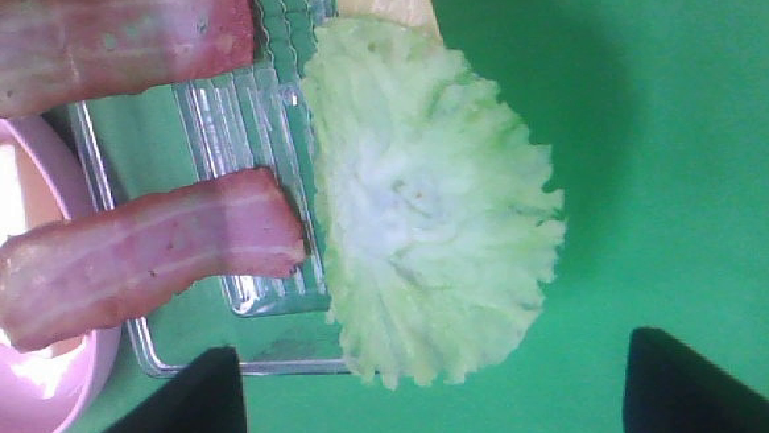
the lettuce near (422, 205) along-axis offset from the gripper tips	9 centimetres
